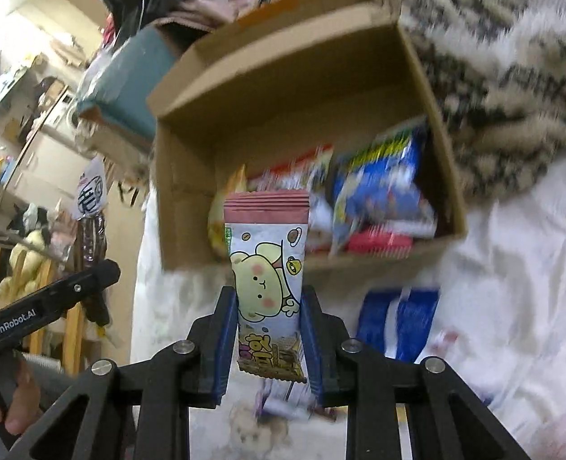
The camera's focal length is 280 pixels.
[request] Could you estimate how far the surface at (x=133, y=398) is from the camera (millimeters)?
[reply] The surface at (x=133, y=398) sits 59 millimeters from the camera.
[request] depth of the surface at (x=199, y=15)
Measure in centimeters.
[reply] Along the camera's viewing axis, the surface at (x=199, y=15) is 70 centimeters out.
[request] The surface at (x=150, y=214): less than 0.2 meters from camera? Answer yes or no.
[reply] no
